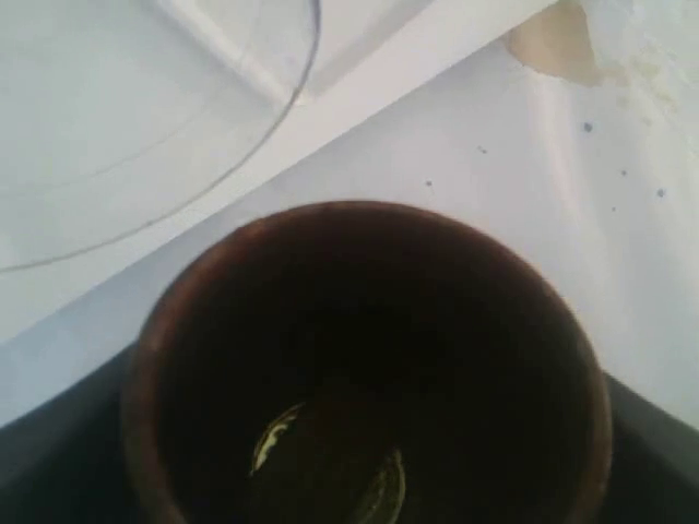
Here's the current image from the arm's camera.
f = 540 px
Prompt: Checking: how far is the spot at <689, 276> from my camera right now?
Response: 0.587 meters

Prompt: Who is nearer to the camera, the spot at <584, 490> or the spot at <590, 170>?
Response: the spot at <584, 490>

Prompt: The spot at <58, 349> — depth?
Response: 0.547 meters

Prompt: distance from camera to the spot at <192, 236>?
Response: 0.523 meters

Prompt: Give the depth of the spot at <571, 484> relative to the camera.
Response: 0.091 meters

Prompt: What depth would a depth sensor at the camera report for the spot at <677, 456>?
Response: 0.071 meters

